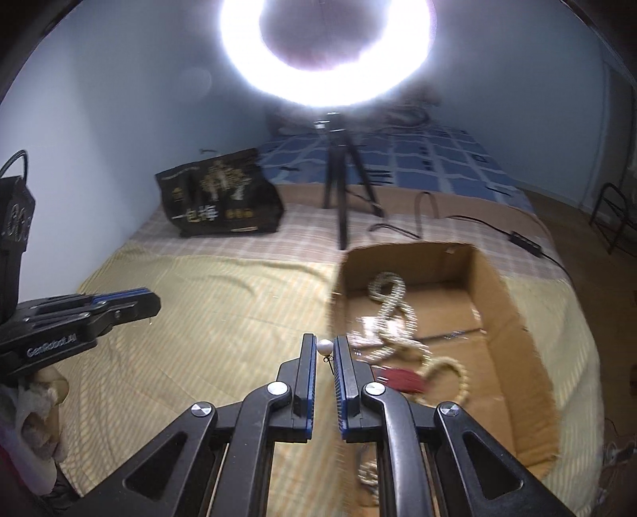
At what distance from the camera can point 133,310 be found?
5.10 inches

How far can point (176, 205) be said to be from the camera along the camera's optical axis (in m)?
0.404

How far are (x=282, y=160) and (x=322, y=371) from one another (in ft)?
2.379

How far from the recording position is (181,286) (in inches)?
13.49

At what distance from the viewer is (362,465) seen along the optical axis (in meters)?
0.156

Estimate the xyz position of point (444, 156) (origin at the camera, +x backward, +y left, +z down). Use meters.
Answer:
(-0.696, -0.427, -0.413)

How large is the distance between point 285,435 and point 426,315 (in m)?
0.231

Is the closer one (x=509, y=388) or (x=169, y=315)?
(x=509, y=388)

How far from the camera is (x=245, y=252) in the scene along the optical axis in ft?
1.265

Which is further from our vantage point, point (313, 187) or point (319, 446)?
point (313, 187)

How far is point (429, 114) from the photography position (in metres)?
0.790

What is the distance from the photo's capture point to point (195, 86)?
1.801ft

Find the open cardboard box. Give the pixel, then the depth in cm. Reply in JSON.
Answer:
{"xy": [517, 318], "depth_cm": 17.5}

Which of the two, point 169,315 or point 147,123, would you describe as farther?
point 147,123

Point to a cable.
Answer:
(479, 220)

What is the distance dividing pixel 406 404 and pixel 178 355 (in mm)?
285

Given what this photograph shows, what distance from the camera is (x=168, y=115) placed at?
504mm

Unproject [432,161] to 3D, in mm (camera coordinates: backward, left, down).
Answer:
(-662, -355, -368)

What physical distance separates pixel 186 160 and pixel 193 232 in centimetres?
39.3
